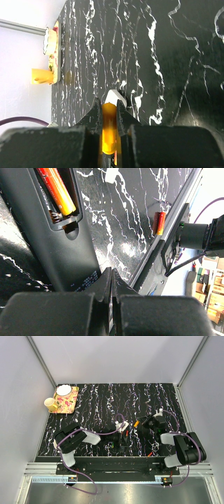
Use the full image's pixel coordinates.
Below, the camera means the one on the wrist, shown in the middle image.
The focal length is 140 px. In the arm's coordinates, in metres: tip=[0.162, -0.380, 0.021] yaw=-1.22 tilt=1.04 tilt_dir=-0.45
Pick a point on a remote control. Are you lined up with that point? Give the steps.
Remote control: at (66, 255)
Spot straight below the gripper: (101, 268)
Offset right in the image ≈ -0.056 m
Offset up in the image ≈ 0.028 m
Image right, in the arm's axes = (cos(yaw), sin(yaw)) = (cos(-1.22), sin(-1.22)) = (0.344, -0.939)
Image up, in the arm's axes = (-sin(yaw), cos(yaw)) = (0.939, 0.344)
Move = offset right × image right + offset up × image up = -0.056 × (0.344, -0.939) + 0.028 × (0.939, 0.344) = (0.007, 0.062) m
Target = tip + move = (0.162, -0.380) + (0.007, 0.062) = (0.169, -0.318) m
Length of the move = √(0.007² + 0.062²) = 0.062 m
Lined up (within 0.02 m)? 0.062 ≥ 0.02, so no
